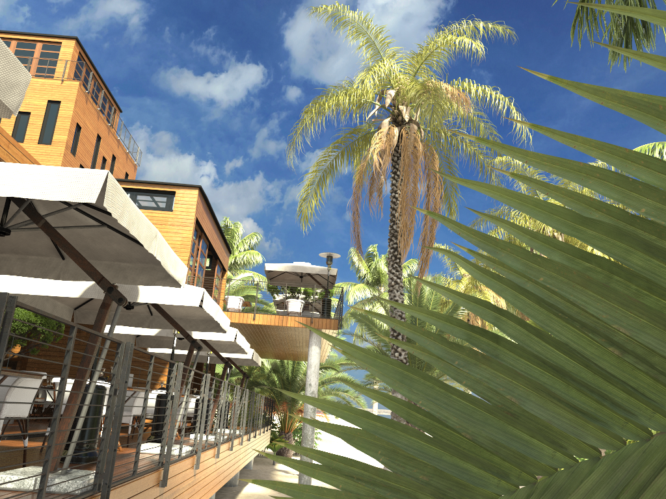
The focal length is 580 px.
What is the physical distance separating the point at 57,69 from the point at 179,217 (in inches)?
665

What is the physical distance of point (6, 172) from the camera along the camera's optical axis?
3.32 meters

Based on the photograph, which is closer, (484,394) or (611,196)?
(611,196)

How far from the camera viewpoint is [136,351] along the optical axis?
16433 mm

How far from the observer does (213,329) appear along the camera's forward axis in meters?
8.81

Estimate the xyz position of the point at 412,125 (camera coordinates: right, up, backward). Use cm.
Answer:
(210, 298, -1523)

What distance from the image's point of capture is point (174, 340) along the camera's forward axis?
9.16 meters

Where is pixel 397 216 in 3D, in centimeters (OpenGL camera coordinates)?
(165, 56, -1470)

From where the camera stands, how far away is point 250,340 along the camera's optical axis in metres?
21.3

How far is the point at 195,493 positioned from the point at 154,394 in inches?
104

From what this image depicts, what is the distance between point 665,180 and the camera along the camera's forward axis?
1.12 feet

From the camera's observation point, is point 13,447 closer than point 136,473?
No

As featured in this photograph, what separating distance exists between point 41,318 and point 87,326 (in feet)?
18.9

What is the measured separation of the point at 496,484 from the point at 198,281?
64.5ft

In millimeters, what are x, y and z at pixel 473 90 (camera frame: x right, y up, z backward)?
(3539, 3737, -14562)

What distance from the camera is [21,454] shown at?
587 cm

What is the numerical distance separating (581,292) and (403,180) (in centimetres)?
1364

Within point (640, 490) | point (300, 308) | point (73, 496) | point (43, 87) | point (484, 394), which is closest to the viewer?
point (640, 490)

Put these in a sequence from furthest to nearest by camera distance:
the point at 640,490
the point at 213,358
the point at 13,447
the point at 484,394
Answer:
the point at 213,358 > the point at 13,447 > the point at 484,394 > the point at 640,490

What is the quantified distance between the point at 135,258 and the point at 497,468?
5.49 m

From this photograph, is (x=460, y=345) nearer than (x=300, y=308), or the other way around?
(x=460, y=345)

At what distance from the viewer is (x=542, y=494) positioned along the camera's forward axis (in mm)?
386

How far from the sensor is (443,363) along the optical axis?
520mm
